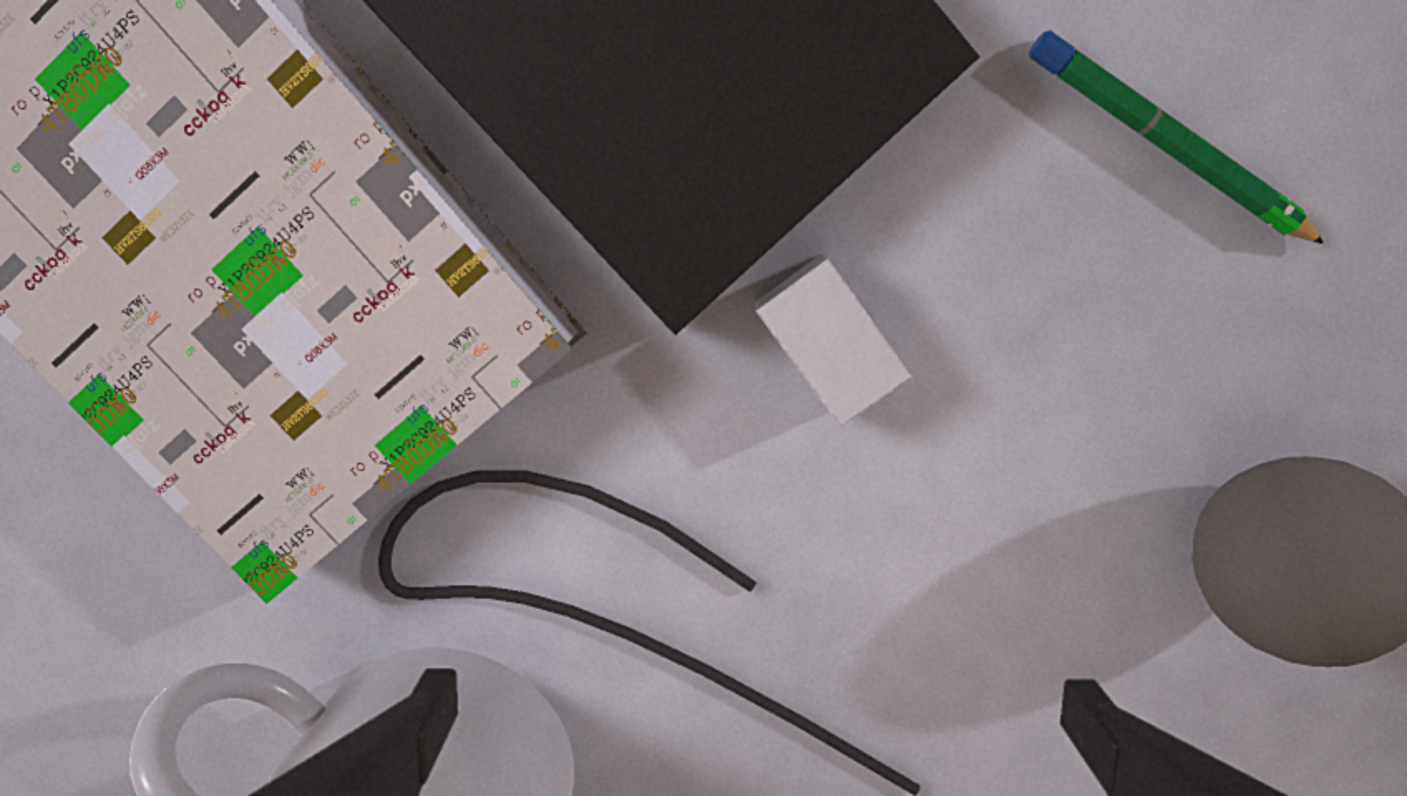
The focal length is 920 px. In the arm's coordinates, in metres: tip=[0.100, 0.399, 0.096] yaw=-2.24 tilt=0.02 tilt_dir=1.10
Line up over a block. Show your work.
Block: pixel (832, 340)
Where the gripper would land: (741, 443)
Error right in the picture ≈ 0.023 m
Error up in the picture ≈ 0.036 m
Picture right, in the arm's axes = (cos(yaw), sin(yaw)) = (cos(-2.24), sin(-2.24)) = (-0.620, -0.784)
Picture up, in the arm's axes = (-sin(yaw), cos(yaw)) = (0.784, -0.620)
Move = error right * picture right + error up * picture up = 0.023 * (-0.620, -0.784) + 0.036 * (0.784, -0.620) = (0.014, -0.040) m
Target = tip + move = (0.100, 0.399) + (0.014, -0.040) = (0.114, 0.359) m
Distance to move = sqrt(0.014^2 + (-0.040)^2) = 0.042 m
Lined up before moving (within 0.02 m)? 0.042 >= 0.02, so no
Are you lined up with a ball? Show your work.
Ball: pixel (1306, 561)
Where the gripper would land: (741, 443)
Error right in the picture ≈ 0.140 m
Error up in the picture ≈ -0.013 m
Picture right, in the arm's axes = (cos(yaw), sin(yaw)) = (cos(-2.24), sin(-2.24)) = (-0.620, -0.784)
Picture up, in the arm's axes = (-sin(yaw), cos(yaw)) = (0.784, -0.620)
Move = error right * picture right + error up * picture up = 0.140 * (-0.620, -0.784) + (-0.013) * (0.784, -0.620) = (-0.097, -0.102) m
Target = tip + move = (0.100, 0.399) + (-0.097, -0.102) = (0.003, 0.297) m
Distance to move = sqrt((-0.097)^2 + (-0.102)^2) = 0.141 m
Lined up (within 0.02 m)? 0.141 >= 0.02, so no
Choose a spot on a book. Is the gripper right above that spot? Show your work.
Book: pixel (249, 267)
Where the gripper would land: (741, 443)
Error right in the picture ≈ -0.132 m
Error up in the picture ≈ 0.052 m
Picture right, in the arm's axes = (cos(yaw), sin(yaw)) = (cos(-2.24), sin(-2.24)) = (-0.620, -0.784)
Picture up, in the arm's axes = (-sin(yaw), cos(yaw)) = (0.784, -0.620)
Move = error right * picture right + error up * picture up = -0.132 * (-0.620, -0.784) + 0.052 * (0.784, -0.620) = (0.123, 0.071) m
Target = tip + move = (0.100, 0.399) + (0.123, 0.071) = (0.223, 0.470) m
Distance to move = sqrt(0.123^2 + 0.071^2) = 0.142 m
Lined up (within 0.02 m)? 0.142 >= 0.02, so no
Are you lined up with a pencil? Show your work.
Pencil: pixel (1172, 136)
Where the gripper would land: (741, 443)
Error right in the picture ≈ 0.113 m
Error up in the picture ≈ 0.092 m
Picture right, in the arm's axes = (cos(yaw), sin(yaw)) = (cos(-2.24), sin(-2.24)) = (-0.620, -0.784)
Picture up, in the arm's axes = (-sin(yaw), cos(yaw)) = (0.784, -0.620)
Move = error right * picture right + error up * picture up = 0.113 * (-0.620, -0.784) + 0.092 * (0.784, -0.620) = (0.002, -0.146) m
Target = tip + move = (0.100, 0.399) + (0.002, -0.146) = (0.102, 0.253) m
Distance to move = sqrt(0.002^2 + (-0.146)^2) = 0.146 m
Lined up (within 0.02 m)? 0.146 >= 0.02, so no
